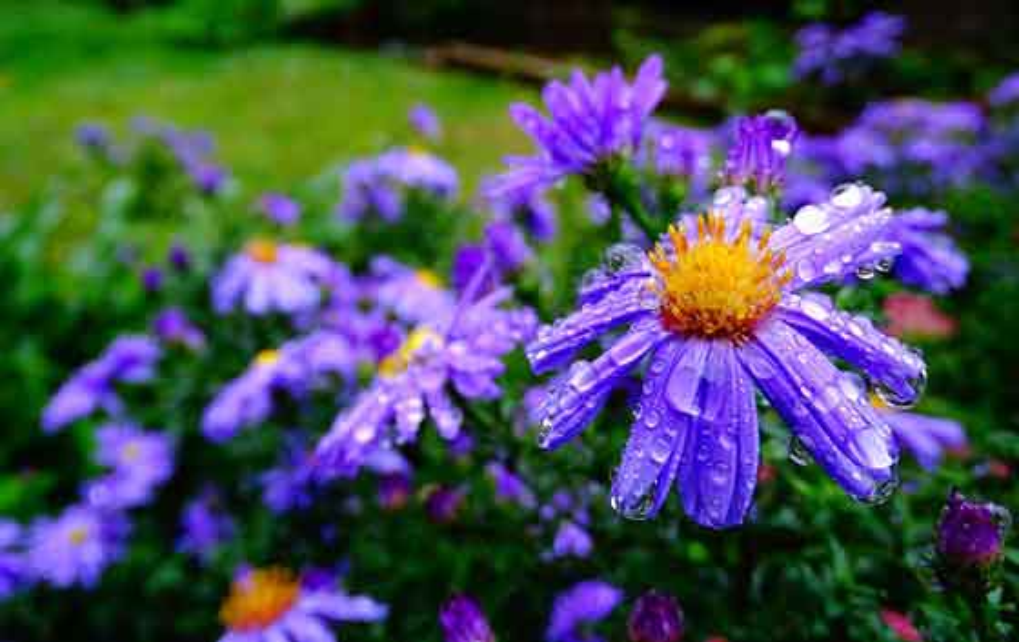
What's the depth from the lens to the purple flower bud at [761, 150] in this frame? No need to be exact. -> The camera sees the purple flower bud at [761, 150] at a depth of 157mm.
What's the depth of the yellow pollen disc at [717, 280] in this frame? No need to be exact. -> The camera sees the yellow pollen disc at [717, 280] at a depth of 141mm.
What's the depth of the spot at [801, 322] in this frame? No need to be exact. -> The camera sees the spot at [801, 322] at a depth of 138mm.
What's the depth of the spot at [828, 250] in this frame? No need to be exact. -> The camera sees the spot at [828, 250] at a depth of 143mm.
